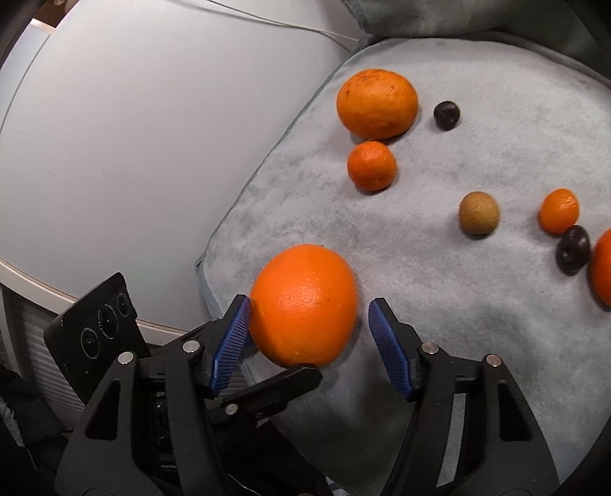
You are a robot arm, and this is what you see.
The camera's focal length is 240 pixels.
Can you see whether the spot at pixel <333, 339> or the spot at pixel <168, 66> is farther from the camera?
spot at pixel <168, 66>
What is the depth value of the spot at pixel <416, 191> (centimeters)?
13.9
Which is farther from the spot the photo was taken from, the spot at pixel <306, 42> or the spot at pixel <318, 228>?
spot at pixel <306, 42>
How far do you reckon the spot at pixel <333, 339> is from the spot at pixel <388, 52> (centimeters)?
32.3
